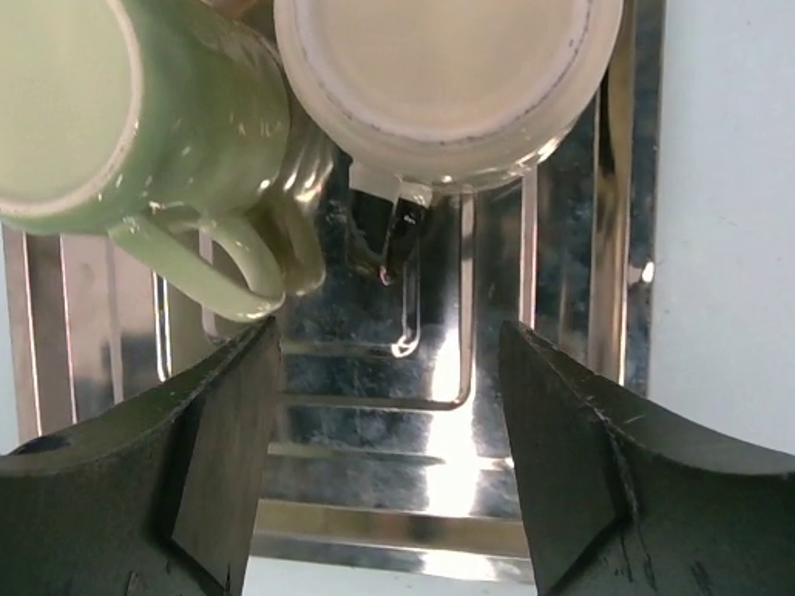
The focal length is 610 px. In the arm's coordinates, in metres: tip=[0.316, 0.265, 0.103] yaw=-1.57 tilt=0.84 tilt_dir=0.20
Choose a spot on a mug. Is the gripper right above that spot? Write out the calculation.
Mug: at (85, 101)
Spot straight below the gripper: (438, 297)
Error right in the picture ~ -0.076 m
Error up in the picture ~ 0.060 m
Picture right, in the arm's axes = (cos(yaw), sin(yaw)) = (cos(-1.57), sin(-1.57)) = (0.001, -1.000)
Picture up, in the arm's axes = (-sin(yaw), cos(yaw)) = (1.000, 0.001)
Move = error right * picture right + error up * picture up = -0.076 * (0.001, -1.000) + 0.060 * (1.000, 0.001) = (0.060, 0.076) m
Target = tip + move = (0.316, 0.265) + (0.060, 0.076) = (0.376, 0.341) m
Length of the move = sqrt(0.060**2 + 0.076**2) = 0.097 m
Lined up (within 0.02 m)? 0.097 >= 0.02, so no
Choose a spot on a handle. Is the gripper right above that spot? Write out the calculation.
Handle: at (144, 237)
Spot straight below the gripper: (438, 297)
Error right in the picture ~ -0.072 m
Error up in the picture ~ 0.025 m
Picture right, in the arm's axes = (cos(yaw), sin(yaw)) = (cos(-1.57), sin(-1.57)) = (0.001, -1.000)
Picture up, in the arm's axes = (-sin(yaw), cos(yaw)) = (1.000, 0.001)
Move = error right * picture right + error up * picture up = -0.072 * (0.001, -1.000) + 0.025 * (1.000, 0.001) = (0.025, 0.072) m
Target = tip + move = (0.316, 0.265) + (0.025, 0.072) = (0.341, 0.337) m
Length of the move = sqrt(0.025**2 + 0.072**2) = 0.076 m
Lined up (within 0.02 m)? 0.076 >= 0.02, so no
